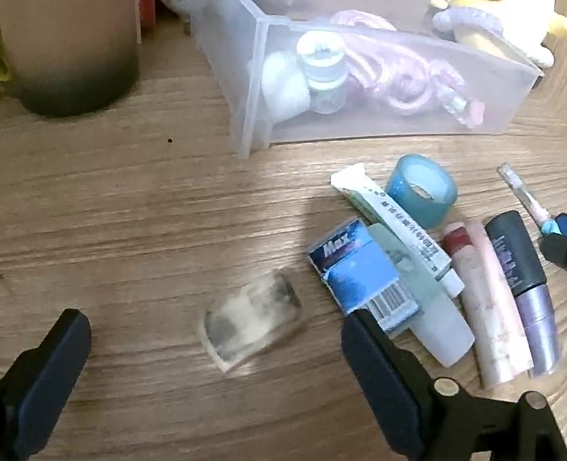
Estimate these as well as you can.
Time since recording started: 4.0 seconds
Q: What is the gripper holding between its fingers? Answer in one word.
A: Nothing
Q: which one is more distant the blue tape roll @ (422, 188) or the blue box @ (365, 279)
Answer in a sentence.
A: Out of the blue tape roll @ (422, 188) and the blue box @ (365, 279), the one further from the camera is the blue tape roll.
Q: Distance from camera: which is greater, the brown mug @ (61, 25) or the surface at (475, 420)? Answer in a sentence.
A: Of the pair the brown mug @ (61, 25) and the surface at (475, 420), the one farther out is the brown mug @ (61, 25).
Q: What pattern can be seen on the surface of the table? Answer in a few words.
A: Wood grain lines
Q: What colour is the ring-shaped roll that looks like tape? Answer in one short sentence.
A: The roll is blue.
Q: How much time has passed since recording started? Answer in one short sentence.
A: 4.0 seconds have passed since recording started.
